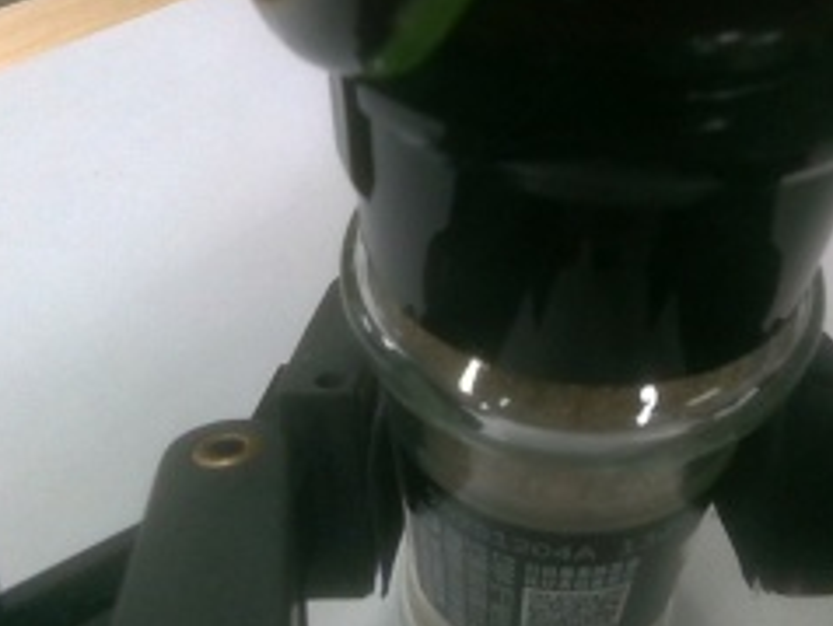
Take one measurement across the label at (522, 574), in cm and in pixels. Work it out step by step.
True size ≈ 2.6 cm
Opposite edges: (416, 561), (670, 593)
Size in pixels = √((670 − 416)² + (593 − 561)²) = 256 px
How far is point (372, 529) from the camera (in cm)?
7.1
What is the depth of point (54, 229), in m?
0.192
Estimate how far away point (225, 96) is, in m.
0.240
